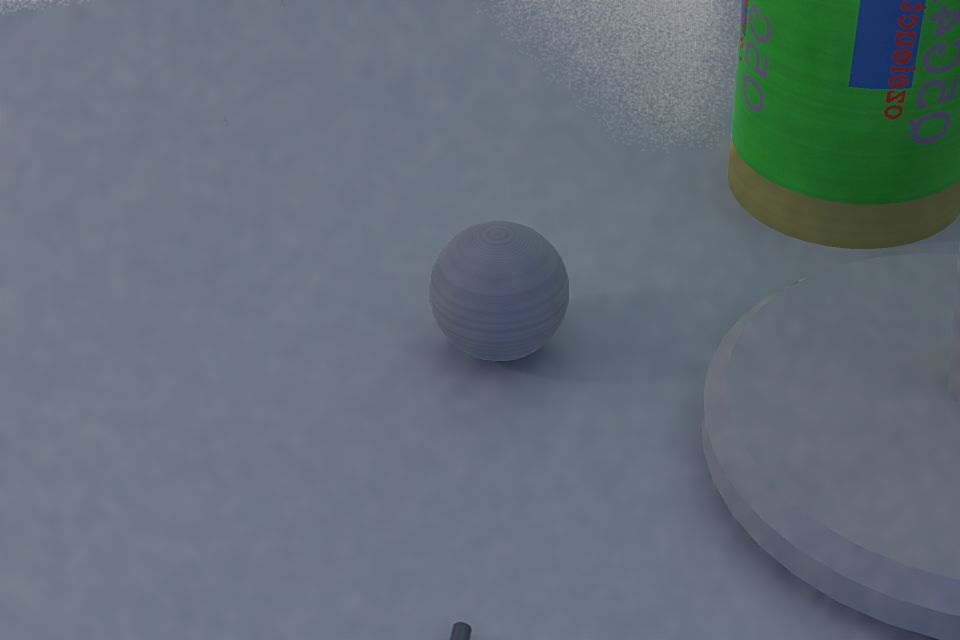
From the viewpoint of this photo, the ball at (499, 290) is 369 mm away.
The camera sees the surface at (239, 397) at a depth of 385 mm.
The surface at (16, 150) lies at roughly 482 mm from the camera.
